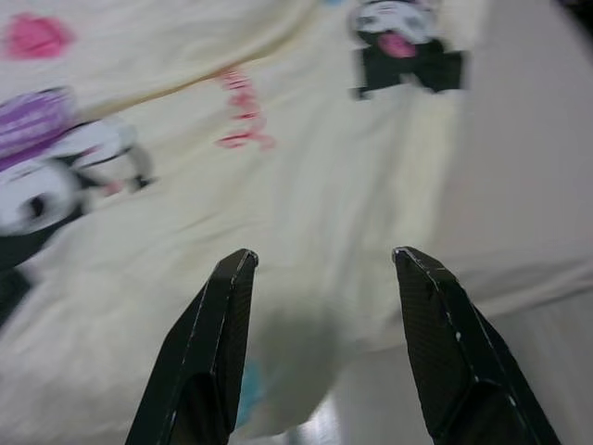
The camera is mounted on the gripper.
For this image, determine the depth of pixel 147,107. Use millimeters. Approximately 366 millimeters
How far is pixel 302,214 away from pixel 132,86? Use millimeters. Approximately 217 millimeters
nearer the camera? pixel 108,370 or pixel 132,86 Pixel 108,370
